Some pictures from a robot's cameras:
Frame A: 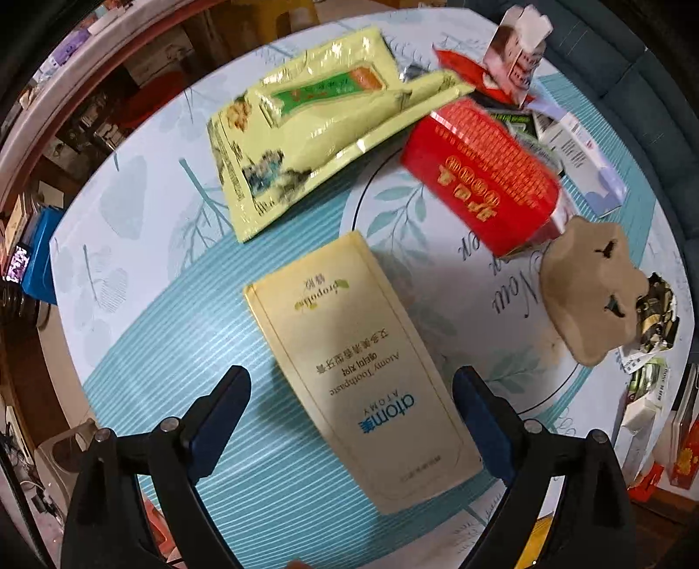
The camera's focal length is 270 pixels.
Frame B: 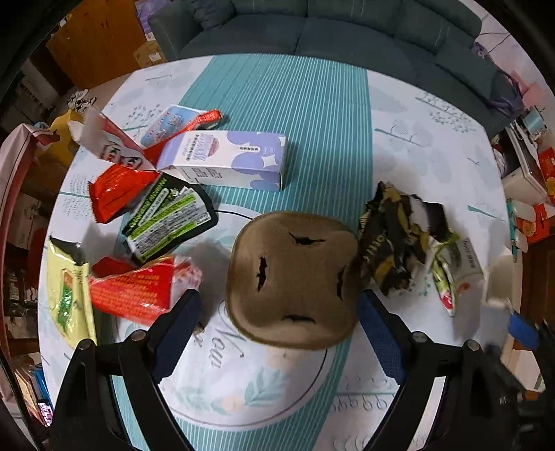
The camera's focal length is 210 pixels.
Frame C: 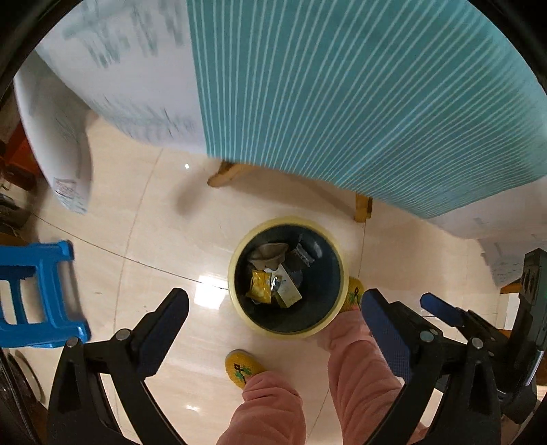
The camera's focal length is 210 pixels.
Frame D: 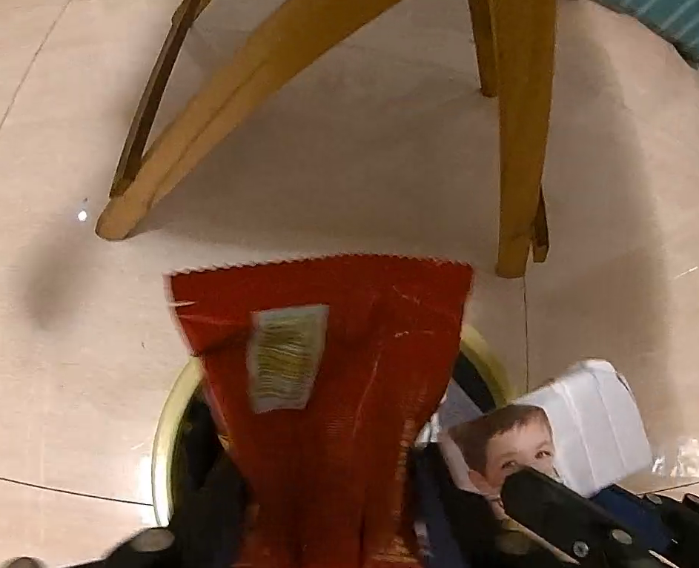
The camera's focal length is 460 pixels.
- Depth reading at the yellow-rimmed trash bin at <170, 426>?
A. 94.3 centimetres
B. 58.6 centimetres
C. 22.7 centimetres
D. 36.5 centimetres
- C. 22.7 centimetres
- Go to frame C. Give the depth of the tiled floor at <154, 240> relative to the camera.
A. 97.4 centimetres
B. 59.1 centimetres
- B. 59.1 centimetres
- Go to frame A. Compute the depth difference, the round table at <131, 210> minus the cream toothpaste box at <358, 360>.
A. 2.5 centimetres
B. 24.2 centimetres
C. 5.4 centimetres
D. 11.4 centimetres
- C. 5.4 centimetres
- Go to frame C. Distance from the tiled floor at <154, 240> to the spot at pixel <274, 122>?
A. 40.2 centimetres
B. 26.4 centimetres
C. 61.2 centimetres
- C. 61.2 centimetres
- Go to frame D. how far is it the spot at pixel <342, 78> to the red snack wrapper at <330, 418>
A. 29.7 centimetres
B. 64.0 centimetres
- B. 64.0 centimetres
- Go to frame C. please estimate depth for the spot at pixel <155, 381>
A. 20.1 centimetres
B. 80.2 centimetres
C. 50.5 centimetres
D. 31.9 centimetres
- C. 50.5 centimetres
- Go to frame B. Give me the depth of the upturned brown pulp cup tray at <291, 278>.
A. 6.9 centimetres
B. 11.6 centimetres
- B. 11.6 centimetres
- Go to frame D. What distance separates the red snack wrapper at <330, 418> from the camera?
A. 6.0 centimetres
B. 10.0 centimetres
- B. 10.0 centimetres
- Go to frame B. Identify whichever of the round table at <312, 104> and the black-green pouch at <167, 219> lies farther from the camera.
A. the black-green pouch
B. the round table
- B. the round table
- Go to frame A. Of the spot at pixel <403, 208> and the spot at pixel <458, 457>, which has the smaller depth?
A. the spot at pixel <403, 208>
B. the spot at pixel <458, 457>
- B. the spot at pixel <458, 457>
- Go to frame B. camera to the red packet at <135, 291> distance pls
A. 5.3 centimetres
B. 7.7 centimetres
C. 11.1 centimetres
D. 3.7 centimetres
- C. 11.1 centimetres
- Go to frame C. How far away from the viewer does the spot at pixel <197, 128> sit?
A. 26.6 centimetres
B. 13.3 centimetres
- B. 13.3 centimetres
